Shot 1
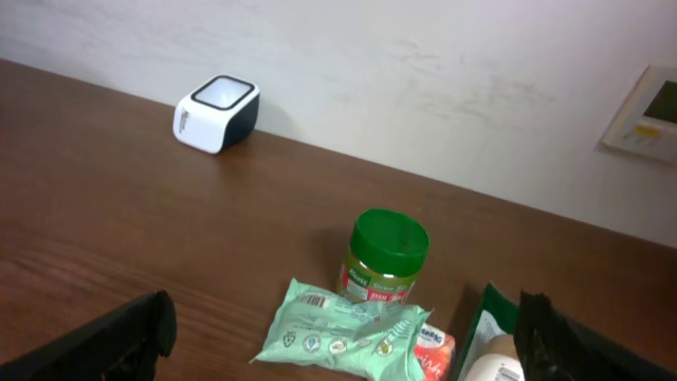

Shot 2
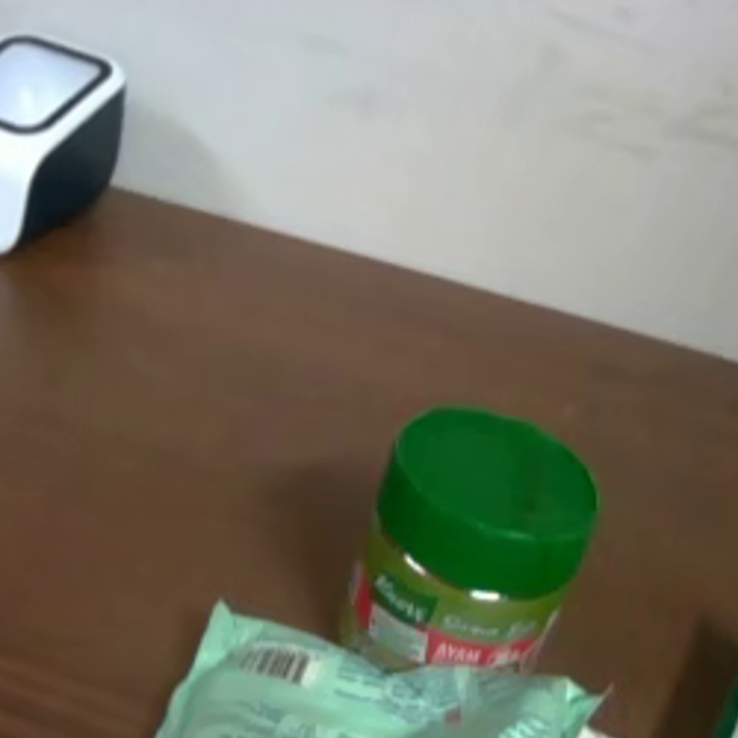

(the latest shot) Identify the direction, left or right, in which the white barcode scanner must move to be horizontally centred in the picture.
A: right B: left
A

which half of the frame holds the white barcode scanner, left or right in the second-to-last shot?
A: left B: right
A

